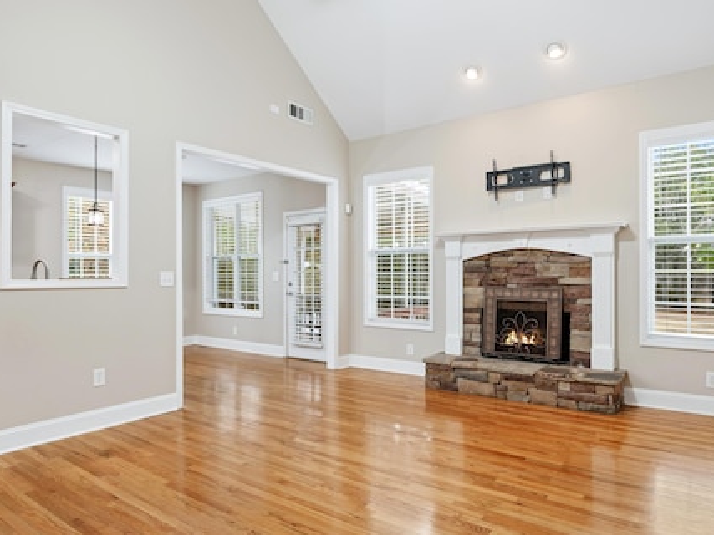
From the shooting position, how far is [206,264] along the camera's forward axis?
8.67 metres

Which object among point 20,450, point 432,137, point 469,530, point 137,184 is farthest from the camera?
point 432,137

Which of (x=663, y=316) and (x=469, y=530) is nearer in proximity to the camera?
(x=469, y=530)

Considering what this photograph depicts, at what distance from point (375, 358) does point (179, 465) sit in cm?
349

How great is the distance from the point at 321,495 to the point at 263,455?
0.75 metres

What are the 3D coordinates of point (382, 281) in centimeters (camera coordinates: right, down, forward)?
(32, 18, 646)

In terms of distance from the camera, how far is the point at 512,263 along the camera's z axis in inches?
209

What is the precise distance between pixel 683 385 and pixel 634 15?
10.5 ft

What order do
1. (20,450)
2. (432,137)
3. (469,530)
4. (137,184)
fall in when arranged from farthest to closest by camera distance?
(432,137) > (137,184) > (20,450) > (469,530)

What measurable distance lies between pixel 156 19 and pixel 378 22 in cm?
210

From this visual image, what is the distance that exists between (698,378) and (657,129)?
2231 mm

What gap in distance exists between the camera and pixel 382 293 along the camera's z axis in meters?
6.46

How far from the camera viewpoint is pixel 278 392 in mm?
5179

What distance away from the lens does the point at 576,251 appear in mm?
4896

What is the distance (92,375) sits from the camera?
3967mm

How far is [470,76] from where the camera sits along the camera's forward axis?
207 inches

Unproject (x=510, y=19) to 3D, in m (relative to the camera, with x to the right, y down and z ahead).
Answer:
(1.40, -2.26, 4.64)

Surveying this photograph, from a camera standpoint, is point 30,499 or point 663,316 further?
point 663,316

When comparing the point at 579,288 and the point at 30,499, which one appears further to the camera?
the point at 579,288

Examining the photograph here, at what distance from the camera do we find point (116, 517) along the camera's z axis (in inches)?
98.1

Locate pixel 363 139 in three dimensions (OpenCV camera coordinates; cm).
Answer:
(9, -164, 653)

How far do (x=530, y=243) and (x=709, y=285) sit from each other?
61.9 inches

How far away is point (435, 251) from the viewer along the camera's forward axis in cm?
594
